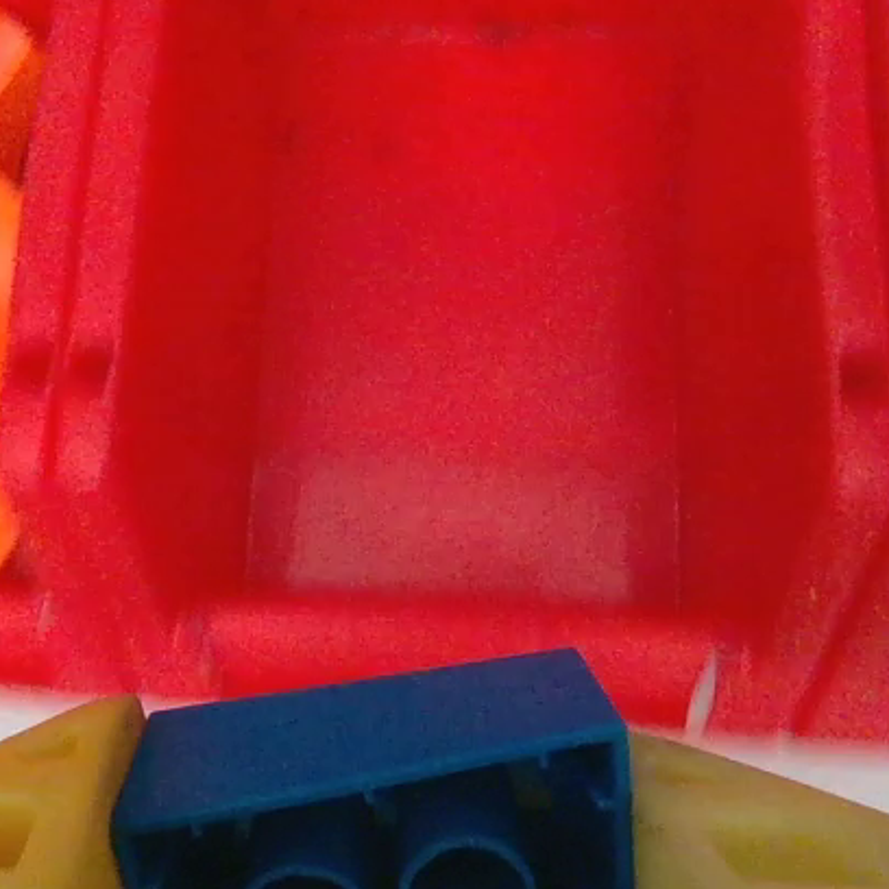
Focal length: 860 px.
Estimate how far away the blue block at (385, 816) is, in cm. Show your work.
Real size ≈ 4.4 cm
Edges: (114, 816), (630, 816)
Apparent size = 630 - 114 = 516 px
Distance = focal length × real size / apparent size = 860 × 4.4 / 516 = 7.3 cm
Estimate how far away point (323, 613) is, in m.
0.153
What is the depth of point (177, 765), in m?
0.075
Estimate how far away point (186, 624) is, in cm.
15.2
